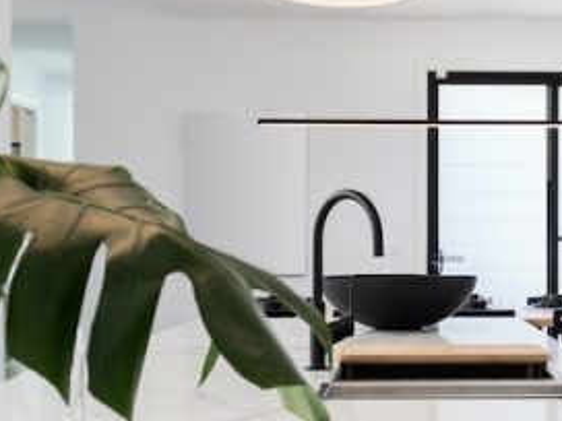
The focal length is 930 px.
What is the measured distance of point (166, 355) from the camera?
6.65 ft

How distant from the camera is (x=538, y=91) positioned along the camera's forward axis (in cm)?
639

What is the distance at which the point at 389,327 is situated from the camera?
2161mm

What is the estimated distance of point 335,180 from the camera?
652 centimetres

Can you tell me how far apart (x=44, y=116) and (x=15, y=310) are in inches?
408

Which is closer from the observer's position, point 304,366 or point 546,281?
point 304,366

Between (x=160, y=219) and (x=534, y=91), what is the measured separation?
6.24 meters

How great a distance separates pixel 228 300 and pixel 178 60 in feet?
21.1

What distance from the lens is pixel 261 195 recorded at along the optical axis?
663 centimetres

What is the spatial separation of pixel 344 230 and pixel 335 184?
1.05ft

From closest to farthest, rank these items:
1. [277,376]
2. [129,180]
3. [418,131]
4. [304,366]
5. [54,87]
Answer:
[277,376]
[129,180]
[304,366]
[418,131]
[54,87]

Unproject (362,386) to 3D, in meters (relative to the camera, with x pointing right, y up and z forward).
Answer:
(0.14, -0.29, 1.54)

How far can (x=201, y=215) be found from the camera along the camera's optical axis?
6724 mm

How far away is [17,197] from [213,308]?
4.2 inches

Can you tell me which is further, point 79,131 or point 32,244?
point 79,131

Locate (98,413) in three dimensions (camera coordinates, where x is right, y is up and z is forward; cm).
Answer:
(-25, -29, 137)

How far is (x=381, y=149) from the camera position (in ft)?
21.2

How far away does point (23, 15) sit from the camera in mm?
7055

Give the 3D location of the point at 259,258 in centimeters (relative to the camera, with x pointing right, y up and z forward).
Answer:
(-14, -34, 657)

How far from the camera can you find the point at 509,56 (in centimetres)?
635

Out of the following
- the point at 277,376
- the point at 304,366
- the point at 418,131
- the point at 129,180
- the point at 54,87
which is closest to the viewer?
the point at 277,376

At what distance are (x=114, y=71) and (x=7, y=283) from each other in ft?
21.2

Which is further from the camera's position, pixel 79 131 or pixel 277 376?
pixel 79 131
